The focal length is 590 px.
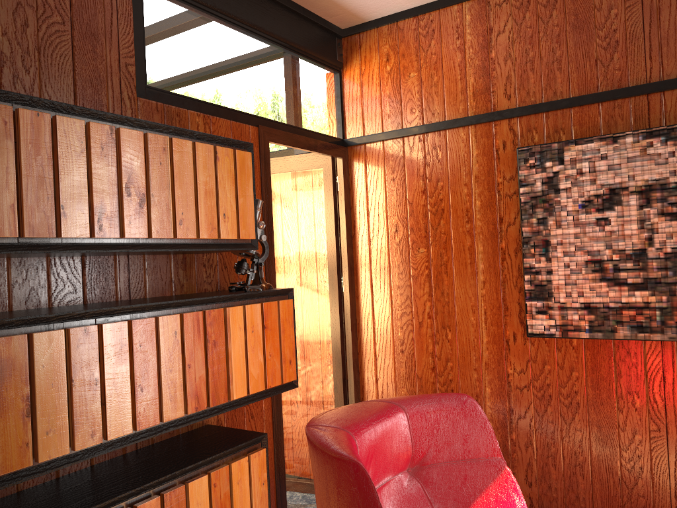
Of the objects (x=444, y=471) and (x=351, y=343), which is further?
(x=351, y=343)

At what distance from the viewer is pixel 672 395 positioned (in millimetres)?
2417

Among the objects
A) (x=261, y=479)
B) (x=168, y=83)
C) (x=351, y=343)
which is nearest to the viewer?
(x=261, y=479)

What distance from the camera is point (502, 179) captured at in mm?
2786

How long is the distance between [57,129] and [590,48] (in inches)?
86.3

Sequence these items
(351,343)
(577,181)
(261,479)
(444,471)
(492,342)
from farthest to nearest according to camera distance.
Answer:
(351,343)
(492,342)
(577,181)
(261,479)
(444,471)

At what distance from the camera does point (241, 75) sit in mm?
2588

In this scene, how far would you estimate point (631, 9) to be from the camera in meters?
2.47

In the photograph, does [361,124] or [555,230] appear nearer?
[555,230]

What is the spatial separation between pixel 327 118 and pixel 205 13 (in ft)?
3.03

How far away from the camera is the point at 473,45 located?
2.85 m

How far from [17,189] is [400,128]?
2051 millimetres

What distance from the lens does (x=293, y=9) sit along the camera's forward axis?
286 centimetres

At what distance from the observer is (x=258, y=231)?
89.7 inches

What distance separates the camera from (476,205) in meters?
2.86

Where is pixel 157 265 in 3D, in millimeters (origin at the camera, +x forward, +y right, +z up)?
(2122, -654, -42)

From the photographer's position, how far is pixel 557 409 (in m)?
2.67

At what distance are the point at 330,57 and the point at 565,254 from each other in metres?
1.59

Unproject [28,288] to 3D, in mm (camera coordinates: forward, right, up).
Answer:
(1720, -911, -102)

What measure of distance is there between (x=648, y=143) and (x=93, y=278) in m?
2.19

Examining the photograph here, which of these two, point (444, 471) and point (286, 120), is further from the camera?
point (286, 120)

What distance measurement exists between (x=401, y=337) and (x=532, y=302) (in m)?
0.74

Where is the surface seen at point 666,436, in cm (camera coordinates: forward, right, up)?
(243, 136, -76)
